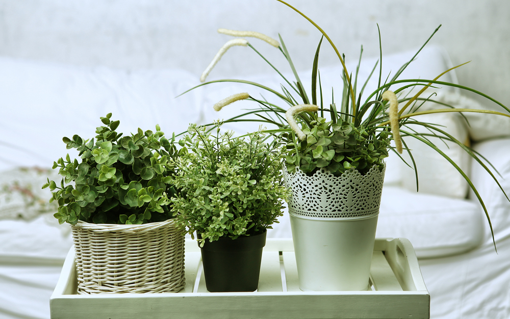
Input: From where this photo was taken, how far away is the round green plant in basket at (121, 211)? Tell me briefly.
Output: The round green plant in basket at (121, 211) sits about 82.9 cm away.
Input: What's the camera depth reading for the black plastic flower pot at (233, 263)? Tell me briefly.
Output: It's about 80.9 cm away.
Input: Give the 3D distance separating the woven rattan basket at (129, 258) and the round green plant in basket at (121, 211). Tell me briefly.
Output: Somewhere around 7.4 cm.
Input: Tell me how far into the scene point (157, 267) sits, measured from the camera. Tell me briefly.
Output: That's 80.7 cm.
Input: What's the camera's distance to the white lace metal pot at (334, 226)? Tell me briefly.
Output: About 80.4 cm.
Input: Let me know whether the woven rattan basket at (129, 258) is farther from the camera than 40 cm. Write 1 for yes and 0 for no.
Output: 1
Input: What's the z-distance of point (306, 154) from the camera? Tell me briefly.
Output: Around 81.4 cm.
